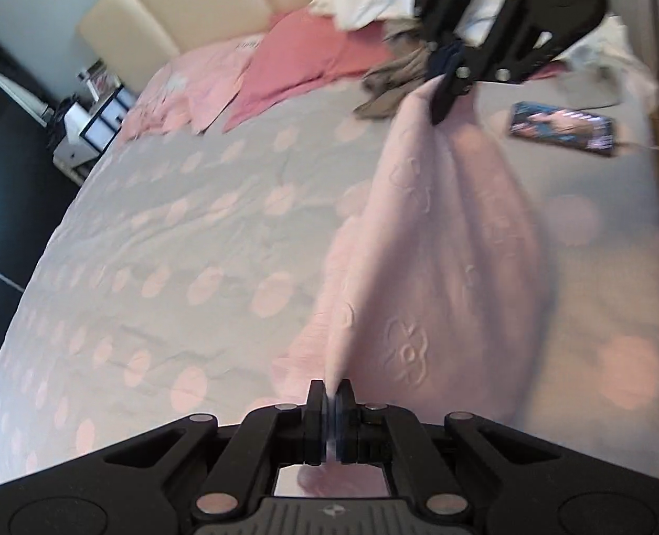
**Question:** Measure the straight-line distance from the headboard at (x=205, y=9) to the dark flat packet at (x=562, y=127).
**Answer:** 1.161m

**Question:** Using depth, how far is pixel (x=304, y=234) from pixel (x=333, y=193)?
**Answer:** 0.075m

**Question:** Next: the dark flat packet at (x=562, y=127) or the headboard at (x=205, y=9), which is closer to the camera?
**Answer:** The dark flat packet

